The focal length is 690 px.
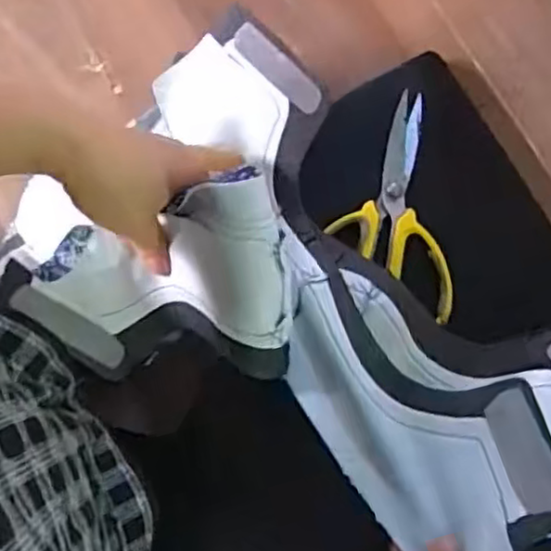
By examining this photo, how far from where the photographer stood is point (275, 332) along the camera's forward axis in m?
0.404

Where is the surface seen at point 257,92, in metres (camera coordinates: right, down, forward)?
(-0.012, -0.126, 0.471)

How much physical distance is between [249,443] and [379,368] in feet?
0.352

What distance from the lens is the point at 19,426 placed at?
25.3cm

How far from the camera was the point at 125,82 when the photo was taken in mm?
541

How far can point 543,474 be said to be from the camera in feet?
1.204

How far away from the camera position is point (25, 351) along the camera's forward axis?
0.368 metres

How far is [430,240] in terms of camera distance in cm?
48.3

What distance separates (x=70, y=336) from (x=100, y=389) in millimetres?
51

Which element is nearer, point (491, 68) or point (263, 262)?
point (263, 262)

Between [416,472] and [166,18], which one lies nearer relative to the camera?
[416,472]

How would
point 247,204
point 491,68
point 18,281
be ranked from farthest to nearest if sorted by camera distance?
point 491,68 > point 18,281 > point 247,204

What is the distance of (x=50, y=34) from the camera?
0.550 meters

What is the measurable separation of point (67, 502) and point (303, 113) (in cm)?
30.3

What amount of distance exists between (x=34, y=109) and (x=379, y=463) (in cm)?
27.1

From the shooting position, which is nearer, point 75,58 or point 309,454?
point 309,454

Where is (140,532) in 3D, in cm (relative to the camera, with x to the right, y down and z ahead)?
(-7.2, 13.7, 38.1)

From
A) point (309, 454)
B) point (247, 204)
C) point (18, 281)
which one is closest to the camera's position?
point (247, 204)

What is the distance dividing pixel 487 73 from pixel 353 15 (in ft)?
0.379

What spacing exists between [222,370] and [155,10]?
29.3 cm

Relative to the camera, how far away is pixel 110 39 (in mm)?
547

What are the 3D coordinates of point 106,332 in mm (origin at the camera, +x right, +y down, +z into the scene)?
(-107, 36, 443)

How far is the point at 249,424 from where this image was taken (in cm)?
46.9
